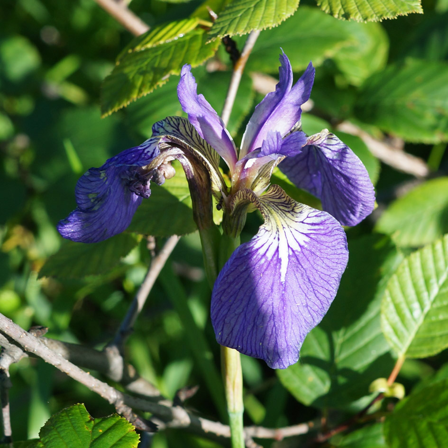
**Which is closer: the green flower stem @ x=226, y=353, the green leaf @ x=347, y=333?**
The green flower stem is nearer the lens.

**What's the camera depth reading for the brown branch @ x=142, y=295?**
7.6in, roughly.

